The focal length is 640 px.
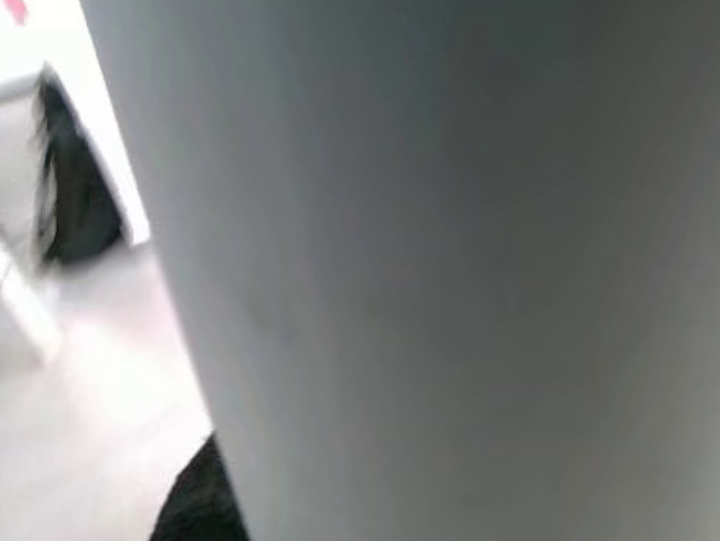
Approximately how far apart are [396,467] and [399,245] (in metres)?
0.022

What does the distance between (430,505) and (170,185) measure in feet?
0.123

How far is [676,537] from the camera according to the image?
0.061 meters

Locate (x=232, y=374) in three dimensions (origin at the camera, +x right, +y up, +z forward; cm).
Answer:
(-1.3, -1.0, 6.5)

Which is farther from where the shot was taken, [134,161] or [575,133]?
[134,161]

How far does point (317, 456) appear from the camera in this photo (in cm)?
6.1

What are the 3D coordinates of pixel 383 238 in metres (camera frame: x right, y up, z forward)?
(0.002, 0.002, 0.047)

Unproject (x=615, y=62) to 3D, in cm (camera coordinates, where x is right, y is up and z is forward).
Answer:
(1.6, 1.3, 3.8)

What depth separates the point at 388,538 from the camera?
0.063 metres

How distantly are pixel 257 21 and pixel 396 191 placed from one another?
0.015 meters

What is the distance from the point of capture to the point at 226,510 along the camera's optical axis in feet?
0.241

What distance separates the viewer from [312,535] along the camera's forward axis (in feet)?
0.221

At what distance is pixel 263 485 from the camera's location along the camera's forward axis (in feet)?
0.224

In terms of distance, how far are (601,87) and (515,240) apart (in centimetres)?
1.2

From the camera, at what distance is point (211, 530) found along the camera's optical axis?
2.83 inches

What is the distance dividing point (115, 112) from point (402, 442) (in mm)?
42

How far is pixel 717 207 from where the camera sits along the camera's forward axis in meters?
0.044

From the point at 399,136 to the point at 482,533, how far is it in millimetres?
38

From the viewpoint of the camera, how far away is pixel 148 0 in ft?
0.156

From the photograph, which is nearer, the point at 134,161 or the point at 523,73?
the point at 523,73
